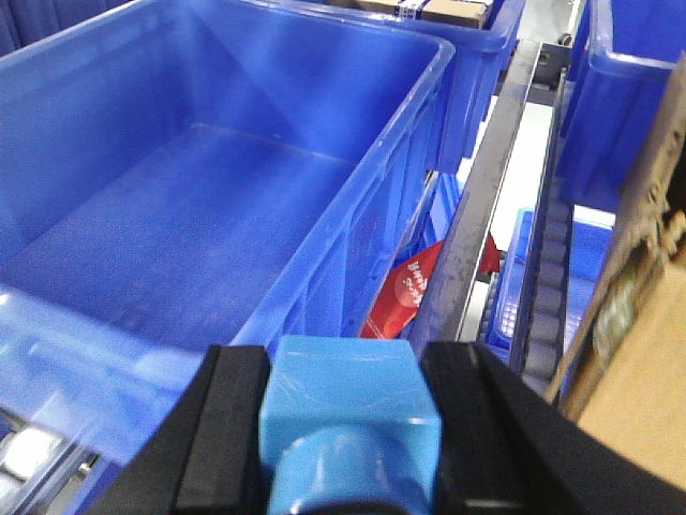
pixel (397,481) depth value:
3.3 inches
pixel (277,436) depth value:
3.4 inches
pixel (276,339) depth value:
9.4 inches
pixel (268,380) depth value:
4.1 inches
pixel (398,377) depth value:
3.8 inches
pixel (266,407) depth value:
3.5 inches
